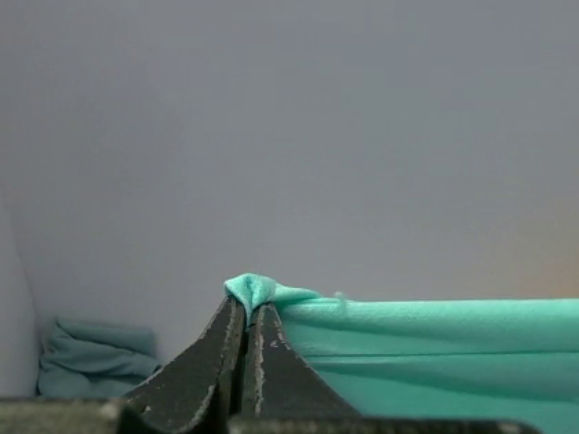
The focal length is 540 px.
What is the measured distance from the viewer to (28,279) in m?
0.733

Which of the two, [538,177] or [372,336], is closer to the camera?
[372,336]

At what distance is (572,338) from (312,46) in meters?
0.501

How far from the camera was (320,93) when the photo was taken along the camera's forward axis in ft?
2.056

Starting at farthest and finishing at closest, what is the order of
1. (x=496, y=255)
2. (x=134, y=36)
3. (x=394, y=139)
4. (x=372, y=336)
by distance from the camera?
(x=496, y=255), (x=394, y=139), (x=134, y=36), (x=372, y=336)

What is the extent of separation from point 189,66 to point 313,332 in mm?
508

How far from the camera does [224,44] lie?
59.4cm

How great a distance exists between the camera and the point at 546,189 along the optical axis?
70.9 centimetres

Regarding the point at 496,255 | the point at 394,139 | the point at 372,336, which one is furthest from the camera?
the point at 496,255

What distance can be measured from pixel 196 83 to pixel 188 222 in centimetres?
18.4

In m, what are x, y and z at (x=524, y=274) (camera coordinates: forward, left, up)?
(0.781, -0.339, -0.084)

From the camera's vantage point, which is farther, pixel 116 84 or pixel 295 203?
pixel 295 203

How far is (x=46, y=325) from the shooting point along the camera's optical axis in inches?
30.47

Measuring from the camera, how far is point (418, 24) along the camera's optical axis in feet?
1.955

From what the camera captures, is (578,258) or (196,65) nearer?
(196,65)

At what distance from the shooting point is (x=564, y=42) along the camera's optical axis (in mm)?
615

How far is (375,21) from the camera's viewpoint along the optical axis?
1.941 ft

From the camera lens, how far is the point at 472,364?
0.510 ft

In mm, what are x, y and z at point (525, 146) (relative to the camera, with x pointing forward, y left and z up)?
(676, -291, 86)

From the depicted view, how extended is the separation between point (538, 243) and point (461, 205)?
0.449 ft

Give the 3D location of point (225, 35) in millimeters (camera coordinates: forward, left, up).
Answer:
(589, 69, 195)

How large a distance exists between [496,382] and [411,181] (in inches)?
21.58

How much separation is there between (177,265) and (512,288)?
1.591ft
